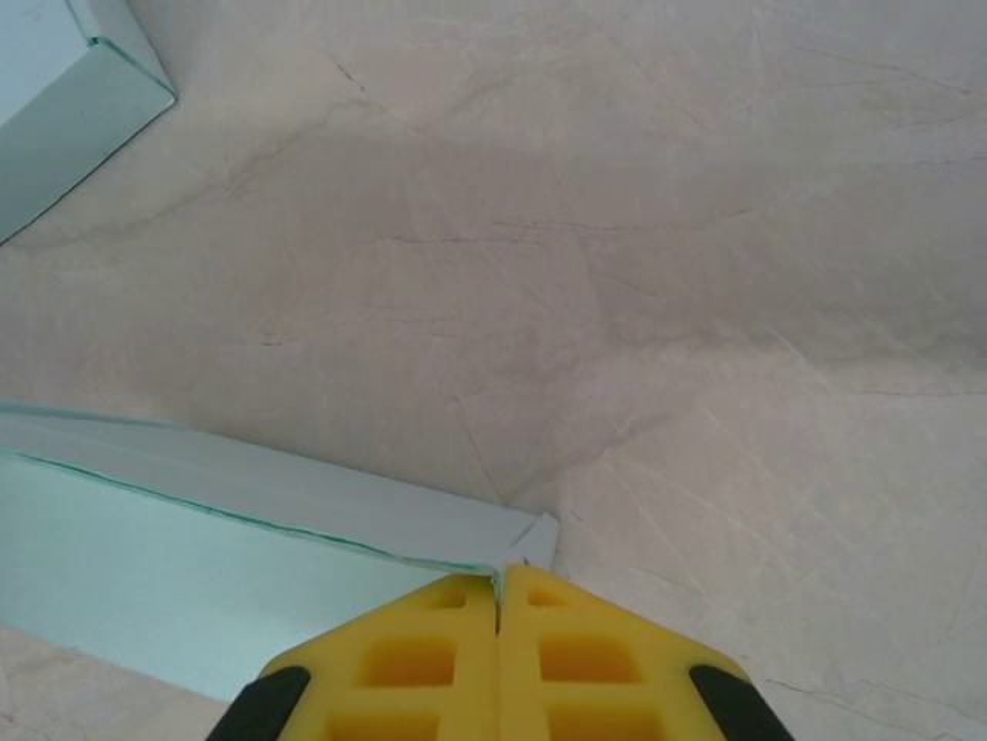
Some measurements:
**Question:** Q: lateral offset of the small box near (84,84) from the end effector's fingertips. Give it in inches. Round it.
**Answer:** left by 6 in

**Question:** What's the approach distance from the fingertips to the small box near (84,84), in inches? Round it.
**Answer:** about 8 in

